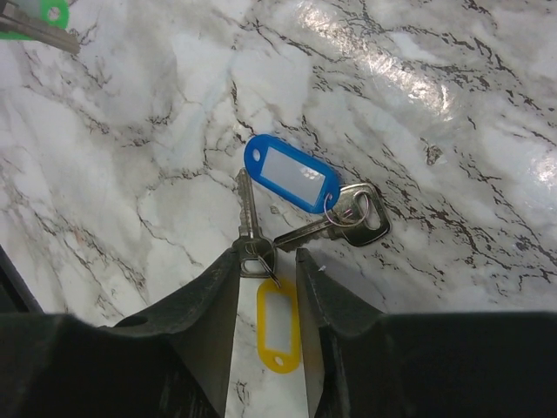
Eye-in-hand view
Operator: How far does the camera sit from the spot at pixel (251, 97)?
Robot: 155 millimeters
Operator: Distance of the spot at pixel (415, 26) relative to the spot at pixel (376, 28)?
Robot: 14 millimeters
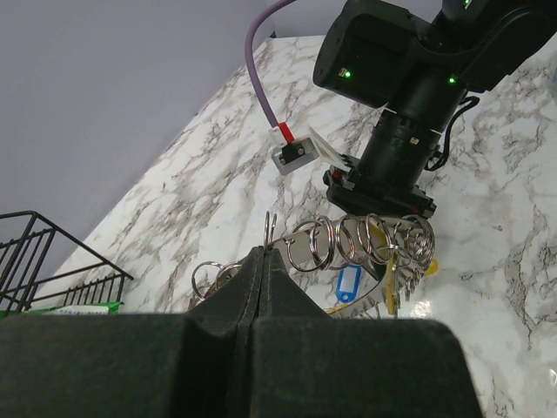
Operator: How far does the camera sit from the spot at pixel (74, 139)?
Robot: 560 millimeters
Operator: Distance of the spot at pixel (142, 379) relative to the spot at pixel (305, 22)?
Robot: 928 millimeters
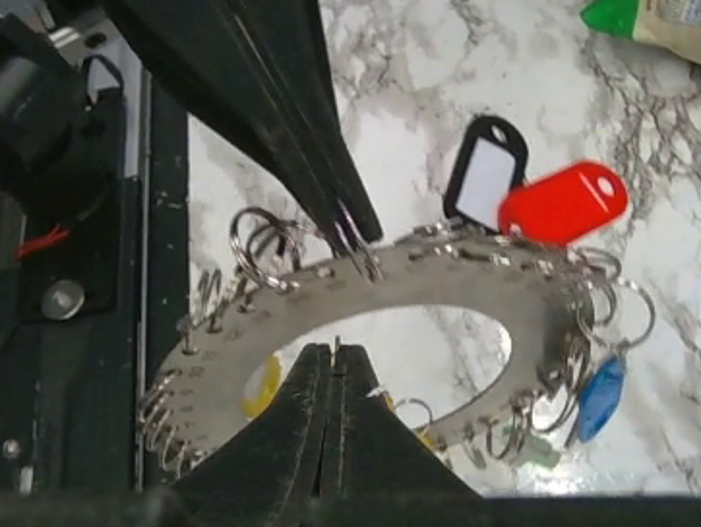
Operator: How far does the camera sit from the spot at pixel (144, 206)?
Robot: 554 millimeters
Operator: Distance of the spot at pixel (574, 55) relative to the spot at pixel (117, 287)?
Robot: 361 millimeters
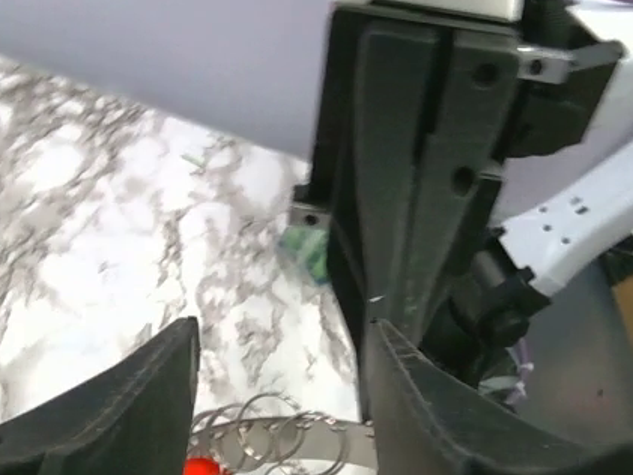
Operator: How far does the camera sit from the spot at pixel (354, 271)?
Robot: 210 millimeters
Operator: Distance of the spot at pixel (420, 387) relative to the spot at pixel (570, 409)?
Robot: 609 millimeters
